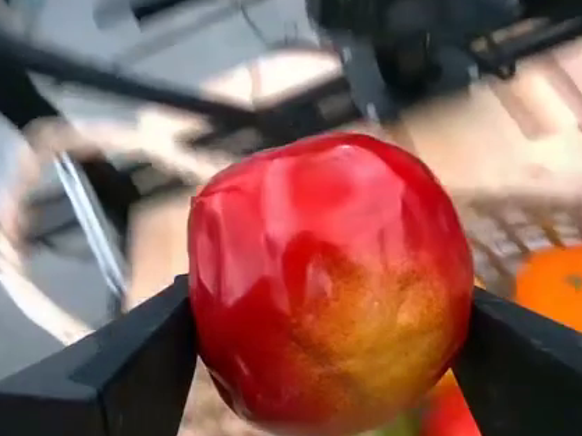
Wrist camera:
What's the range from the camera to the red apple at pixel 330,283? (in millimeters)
About 78 mm.
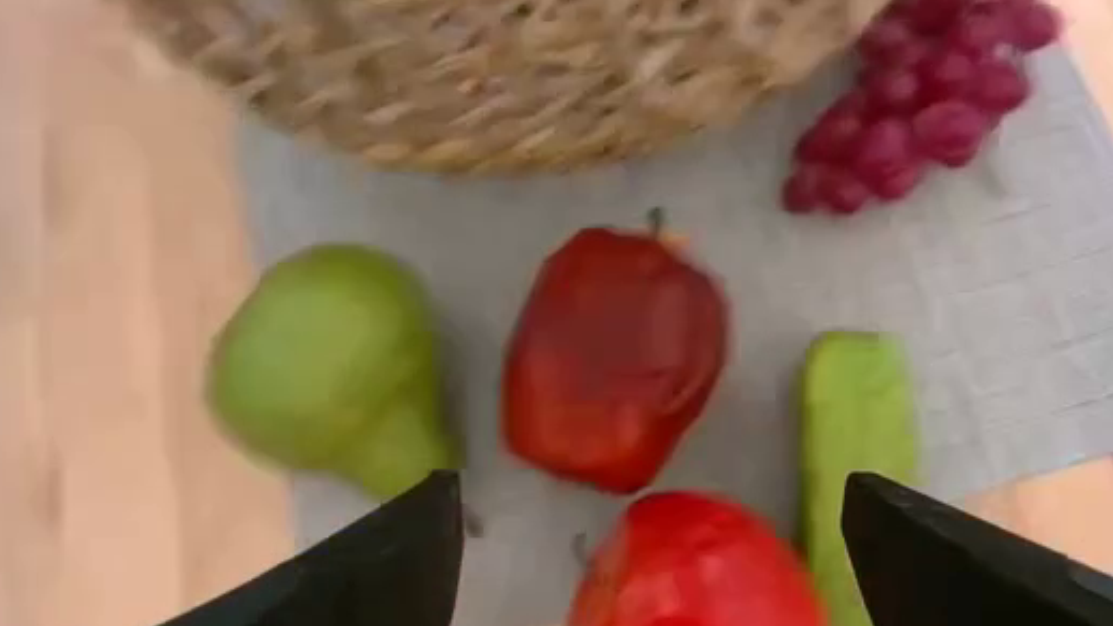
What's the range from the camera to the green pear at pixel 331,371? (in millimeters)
About 207 mm.
